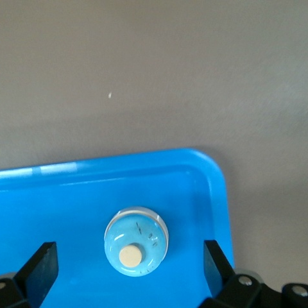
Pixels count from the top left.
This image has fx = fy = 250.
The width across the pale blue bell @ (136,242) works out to 0.061 metres.
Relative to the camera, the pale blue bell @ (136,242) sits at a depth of 0.219 metres.
